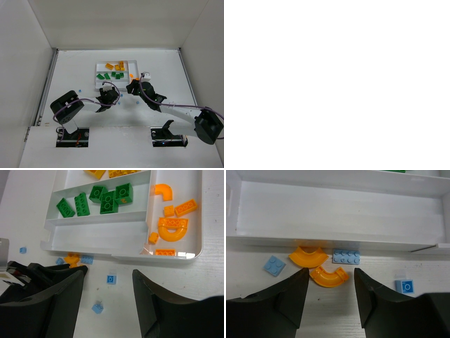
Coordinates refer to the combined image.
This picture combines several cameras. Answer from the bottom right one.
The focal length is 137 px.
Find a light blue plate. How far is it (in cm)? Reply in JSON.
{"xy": [346, 257], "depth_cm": 16.0}
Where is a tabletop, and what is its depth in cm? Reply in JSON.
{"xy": [330, 310], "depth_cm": 15.2}
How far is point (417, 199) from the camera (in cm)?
18.3
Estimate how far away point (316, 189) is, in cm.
16.5
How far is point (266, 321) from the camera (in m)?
0.062
